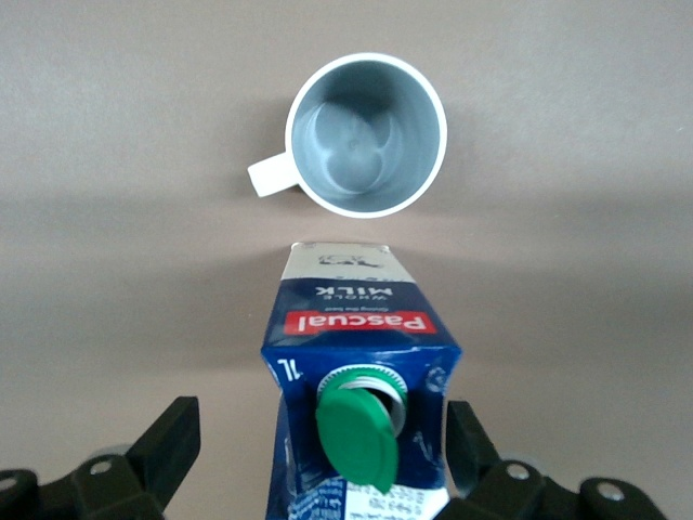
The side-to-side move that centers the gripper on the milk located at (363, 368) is 15 millimetres to the right.
